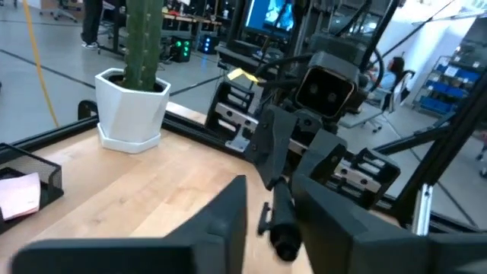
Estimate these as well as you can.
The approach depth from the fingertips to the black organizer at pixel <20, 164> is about 23.8cm.
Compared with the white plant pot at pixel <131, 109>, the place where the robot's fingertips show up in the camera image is lower.
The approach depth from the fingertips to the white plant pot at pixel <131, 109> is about 35.9cm.
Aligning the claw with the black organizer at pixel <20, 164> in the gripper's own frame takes 35.2cm to the left and 10.6cm down.
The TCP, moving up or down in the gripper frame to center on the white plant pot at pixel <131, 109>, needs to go 4.9cm down.
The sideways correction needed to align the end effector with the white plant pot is 22.8cm to the left.
